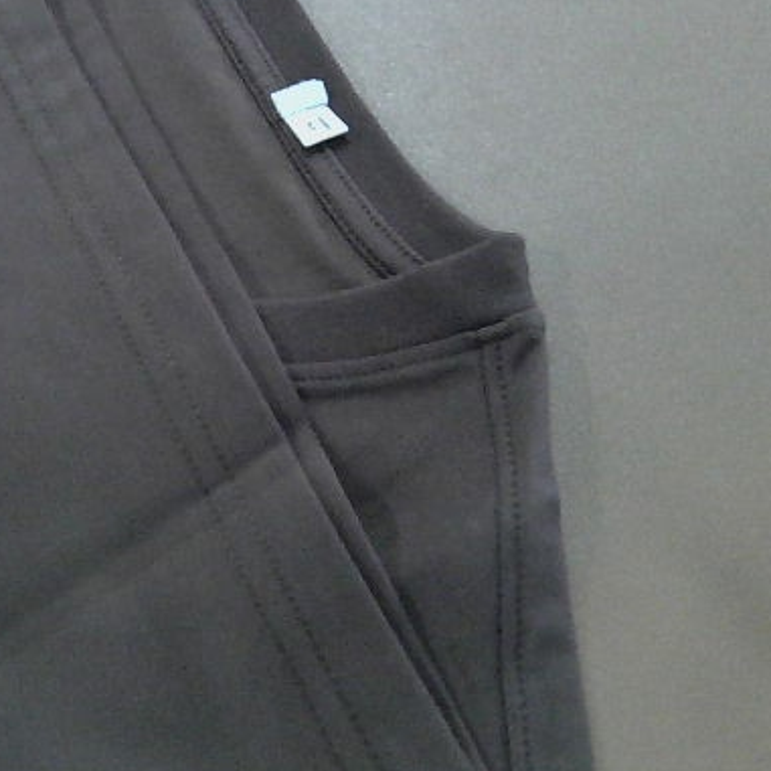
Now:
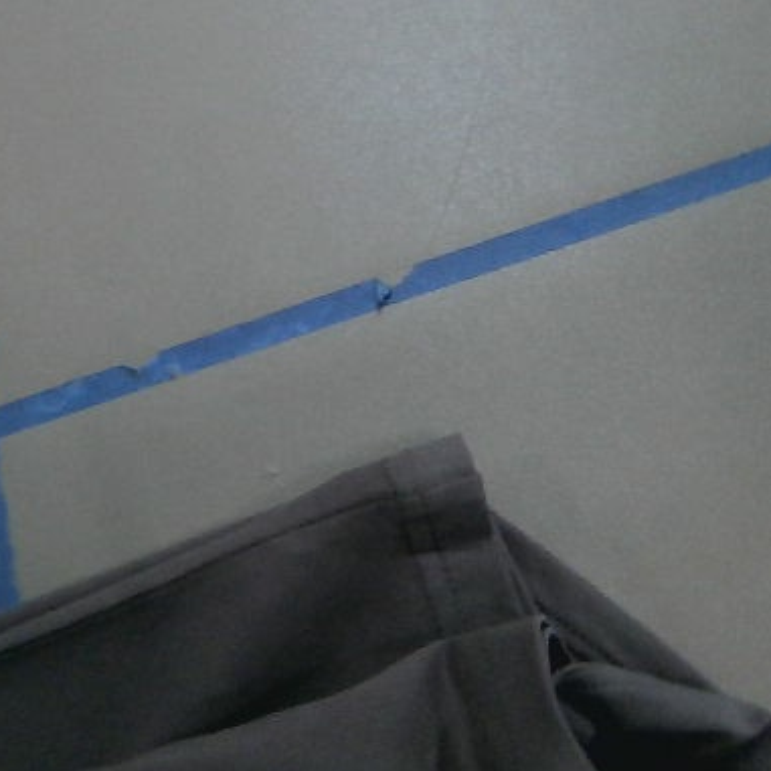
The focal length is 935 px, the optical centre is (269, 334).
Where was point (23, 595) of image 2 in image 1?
out of view
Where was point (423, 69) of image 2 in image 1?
out of view
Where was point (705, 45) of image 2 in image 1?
out of view
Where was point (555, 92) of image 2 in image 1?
out of view
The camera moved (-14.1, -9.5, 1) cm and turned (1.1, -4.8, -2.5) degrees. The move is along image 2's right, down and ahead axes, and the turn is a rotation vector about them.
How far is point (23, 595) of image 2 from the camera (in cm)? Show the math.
In image 1: out of view, so can't triangulate
Estimated depth ≈ 25.3 cm
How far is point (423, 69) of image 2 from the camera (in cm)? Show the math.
In image 1: out of view, so can't triangulate
Estimated depth ≈ 30.4 cm
